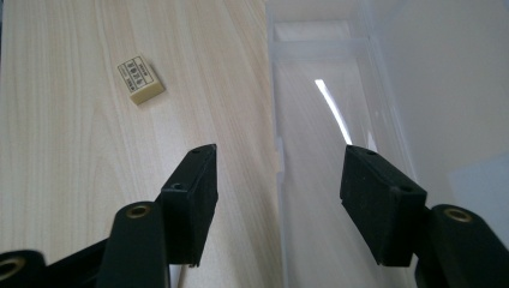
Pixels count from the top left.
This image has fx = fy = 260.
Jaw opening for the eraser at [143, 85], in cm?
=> Around 2.0cm, I'd say.
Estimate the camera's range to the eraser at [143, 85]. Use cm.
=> Estimated at 18.1cm.
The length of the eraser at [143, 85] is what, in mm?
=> Roughly 32mm.
